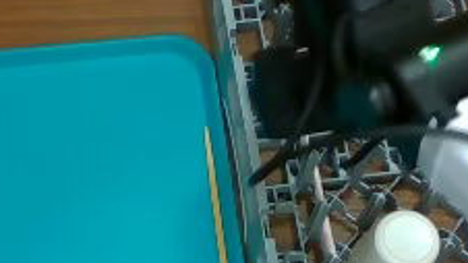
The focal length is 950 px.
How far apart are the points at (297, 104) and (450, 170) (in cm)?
19.5
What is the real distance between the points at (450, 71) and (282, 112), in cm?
18.9
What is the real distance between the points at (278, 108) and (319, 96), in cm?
4.7
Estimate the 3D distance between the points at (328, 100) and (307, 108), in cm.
3.0
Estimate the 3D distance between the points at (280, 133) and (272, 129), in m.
0.007
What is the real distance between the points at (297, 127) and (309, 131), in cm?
1.0
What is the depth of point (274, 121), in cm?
69.1
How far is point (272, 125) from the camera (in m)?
0.691
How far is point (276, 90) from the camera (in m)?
0.690
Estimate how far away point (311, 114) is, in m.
0.685
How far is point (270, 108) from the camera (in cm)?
69.0
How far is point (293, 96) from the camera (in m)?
0.693
